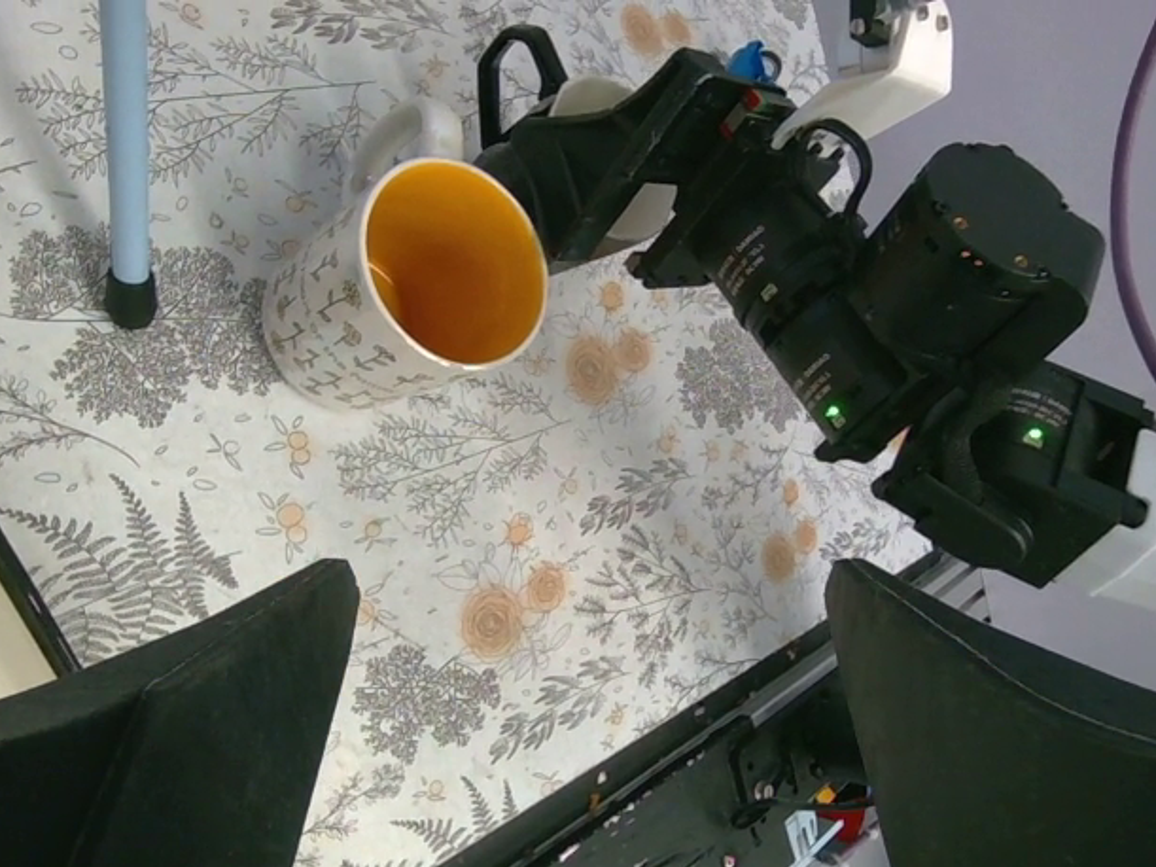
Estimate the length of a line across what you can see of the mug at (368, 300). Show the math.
Physical size ≈ 13.4 cm
Endpoints: (279, 366), (511, 197)
Size in pixels = √((511 − 279)² + (366 − 197)²) = 287 px
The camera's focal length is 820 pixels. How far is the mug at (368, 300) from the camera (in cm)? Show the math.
Depth = focal length × physical size / size in pixels = 820 × 13.4 / 287 = 38.3 cm
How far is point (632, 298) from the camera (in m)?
0.555
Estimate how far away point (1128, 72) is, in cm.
64.4
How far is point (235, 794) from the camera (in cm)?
10.0
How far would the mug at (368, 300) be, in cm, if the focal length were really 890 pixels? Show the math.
Depth = focal length × physical size / size in pixels = 890 × 13.4 / 287 = 41.6 cm
